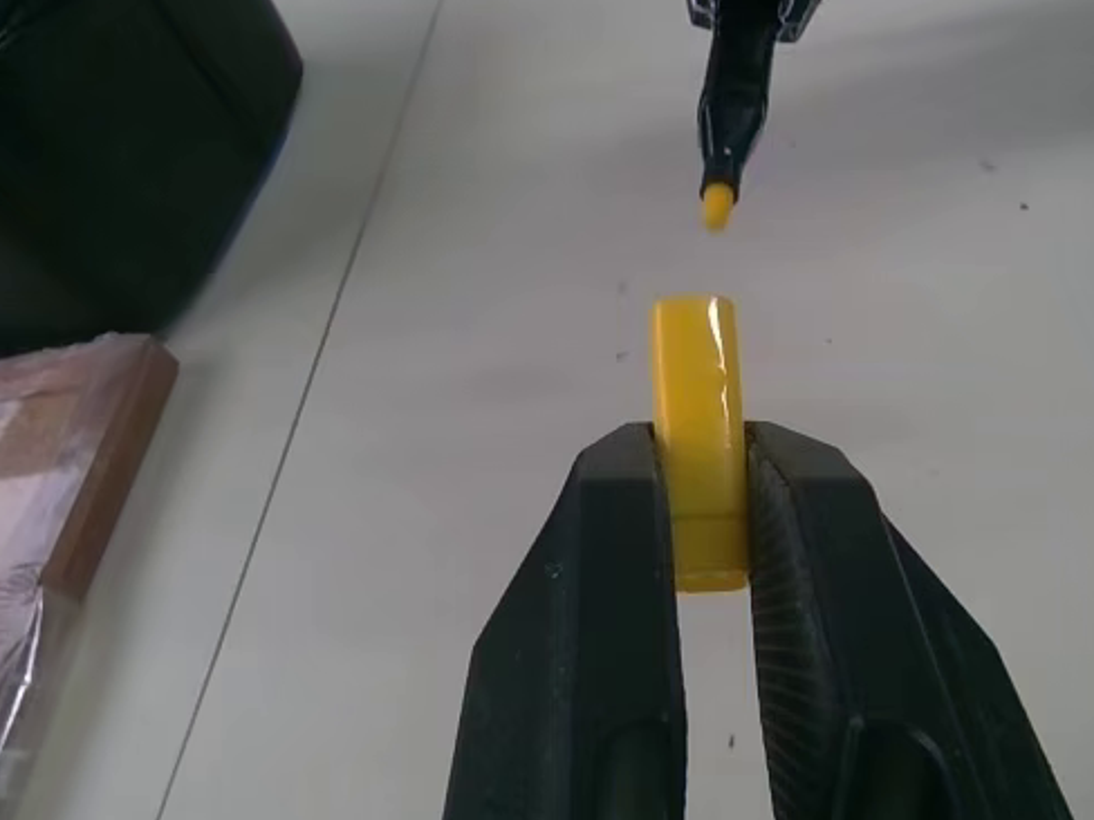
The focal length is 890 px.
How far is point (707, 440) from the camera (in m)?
0.096
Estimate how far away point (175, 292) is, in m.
0.311
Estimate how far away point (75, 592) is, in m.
0.250
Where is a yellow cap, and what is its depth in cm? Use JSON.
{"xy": [698, 424], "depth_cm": 9.6}
